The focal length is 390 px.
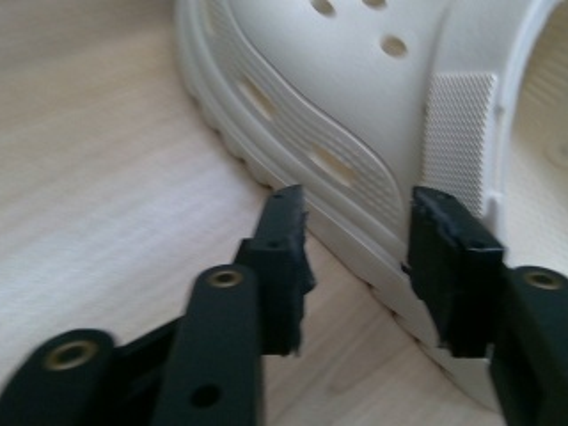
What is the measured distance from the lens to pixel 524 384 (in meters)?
0.06

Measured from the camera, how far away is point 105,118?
0.527 feet

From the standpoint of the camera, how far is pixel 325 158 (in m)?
0.13

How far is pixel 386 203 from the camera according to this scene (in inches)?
4.80

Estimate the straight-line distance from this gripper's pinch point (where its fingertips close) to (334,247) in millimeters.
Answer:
49

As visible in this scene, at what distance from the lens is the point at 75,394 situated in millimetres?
53

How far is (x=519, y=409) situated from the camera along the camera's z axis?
0.204 ft

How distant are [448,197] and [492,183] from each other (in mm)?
11

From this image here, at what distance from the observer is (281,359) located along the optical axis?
14.8cm

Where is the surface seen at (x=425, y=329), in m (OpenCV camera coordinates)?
(0.054, 0.045, 0.143)

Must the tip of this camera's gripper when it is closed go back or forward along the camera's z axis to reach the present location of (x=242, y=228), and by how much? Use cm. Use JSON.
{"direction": "forward", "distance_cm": 4.9}

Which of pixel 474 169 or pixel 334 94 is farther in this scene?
pixel 334 94

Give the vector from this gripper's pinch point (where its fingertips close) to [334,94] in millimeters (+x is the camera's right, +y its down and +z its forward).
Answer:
(-5, -38, 8)

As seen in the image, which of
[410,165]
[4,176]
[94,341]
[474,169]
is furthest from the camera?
[4,176]

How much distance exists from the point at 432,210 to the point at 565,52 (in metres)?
0.09

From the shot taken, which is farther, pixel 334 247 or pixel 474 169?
pixel 334 247

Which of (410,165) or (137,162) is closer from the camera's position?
(410,165)

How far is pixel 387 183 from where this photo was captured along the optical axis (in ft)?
0.39

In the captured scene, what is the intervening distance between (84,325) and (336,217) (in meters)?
0.09

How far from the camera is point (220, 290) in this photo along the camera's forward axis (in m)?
0.07

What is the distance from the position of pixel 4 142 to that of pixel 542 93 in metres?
0.20

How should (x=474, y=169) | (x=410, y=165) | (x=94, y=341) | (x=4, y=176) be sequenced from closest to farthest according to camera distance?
(x=94, y=341)
(x=474, y=169)
(x=410, y=165)
(x=4, y=176)

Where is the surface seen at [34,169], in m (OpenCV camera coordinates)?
(-0.091, -0.016, 0.149)

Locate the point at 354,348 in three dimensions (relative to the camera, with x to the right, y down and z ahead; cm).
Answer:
(2.9, 5.5, 15.5)

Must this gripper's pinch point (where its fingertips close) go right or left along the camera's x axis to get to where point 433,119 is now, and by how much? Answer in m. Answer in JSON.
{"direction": "right", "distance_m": 0.020}

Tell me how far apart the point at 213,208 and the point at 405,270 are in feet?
0.26

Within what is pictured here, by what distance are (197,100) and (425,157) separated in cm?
10.5
